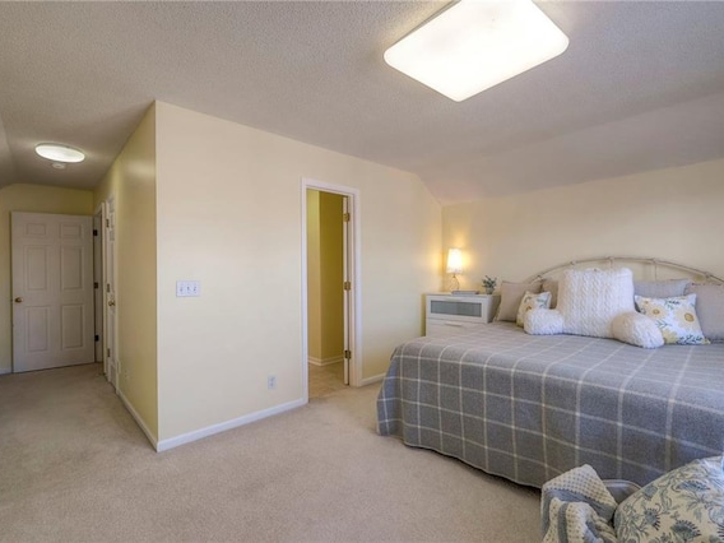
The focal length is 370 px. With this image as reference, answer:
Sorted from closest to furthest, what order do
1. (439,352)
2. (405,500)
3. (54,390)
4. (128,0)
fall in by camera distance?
(128,0) → (405,500) → (439,352) → (54,390)

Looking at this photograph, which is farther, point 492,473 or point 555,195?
point 555,195

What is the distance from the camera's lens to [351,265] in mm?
3689

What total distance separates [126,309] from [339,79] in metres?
2.53

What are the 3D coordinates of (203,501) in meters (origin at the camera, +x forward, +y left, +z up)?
(1.87, 0.81, -1.18)

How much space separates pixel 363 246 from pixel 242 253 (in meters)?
1.32

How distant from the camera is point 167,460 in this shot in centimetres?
227

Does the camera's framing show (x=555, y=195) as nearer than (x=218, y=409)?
No

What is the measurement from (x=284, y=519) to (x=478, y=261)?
337 centimetres

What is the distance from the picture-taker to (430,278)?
4.46m

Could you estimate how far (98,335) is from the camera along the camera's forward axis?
15.9 feet

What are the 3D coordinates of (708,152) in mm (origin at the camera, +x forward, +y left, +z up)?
(2854, -2673, 922)

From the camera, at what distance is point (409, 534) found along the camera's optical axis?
5.34 ft

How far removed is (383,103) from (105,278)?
3.61 m

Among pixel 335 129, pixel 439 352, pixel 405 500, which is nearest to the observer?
pixel 405 500

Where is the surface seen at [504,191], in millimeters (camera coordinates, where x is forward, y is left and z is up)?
(4022, -1553, 872)

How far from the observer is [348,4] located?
1543mm

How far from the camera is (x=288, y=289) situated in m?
3.09

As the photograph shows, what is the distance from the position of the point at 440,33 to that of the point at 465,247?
3046 millimetres

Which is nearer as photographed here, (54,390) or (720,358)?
(720,358)

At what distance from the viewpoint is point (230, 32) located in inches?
67.2

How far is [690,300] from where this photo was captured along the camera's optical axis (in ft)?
8.43

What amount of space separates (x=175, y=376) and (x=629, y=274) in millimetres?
3339
